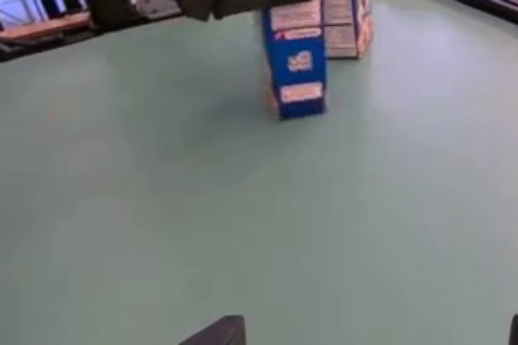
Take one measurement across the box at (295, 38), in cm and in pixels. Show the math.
Real size ≈ 4.6 cm
Endpoints: (263, 41), (322, 37)
Apparent size = √((322 − 263)² + (41 − 37)²) = 59 px
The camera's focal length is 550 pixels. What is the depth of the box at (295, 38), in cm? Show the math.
Distance = focal length × real size / apparent size = 550 × 4.6 / 59 = 42.9 cm
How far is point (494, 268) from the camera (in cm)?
31.1
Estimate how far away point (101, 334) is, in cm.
30.5
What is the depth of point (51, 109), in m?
0.53
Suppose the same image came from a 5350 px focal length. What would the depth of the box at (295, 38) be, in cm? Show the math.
Distance = focal length × real size / apparent size = 5350 × 4.6 / 59 = 417.1 cm
